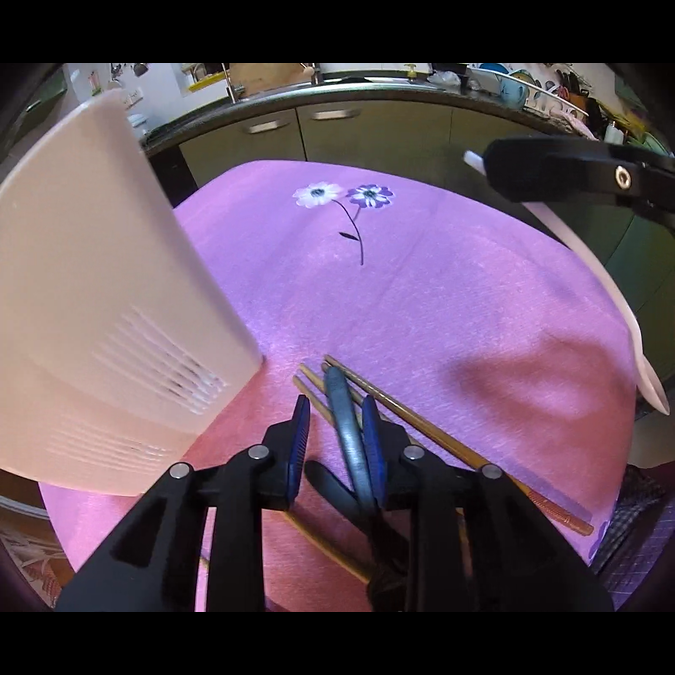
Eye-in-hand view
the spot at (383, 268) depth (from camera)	18.3cm
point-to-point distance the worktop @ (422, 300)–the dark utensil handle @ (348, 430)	9.7cm
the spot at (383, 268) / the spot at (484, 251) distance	9.2cm
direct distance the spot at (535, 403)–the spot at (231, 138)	86.2cm
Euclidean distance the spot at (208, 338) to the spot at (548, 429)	19.2cm
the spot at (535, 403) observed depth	12.0cm
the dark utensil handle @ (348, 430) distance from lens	12.4cm
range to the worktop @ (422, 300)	16.5cm
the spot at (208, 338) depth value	10.2cm
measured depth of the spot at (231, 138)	54.0cm
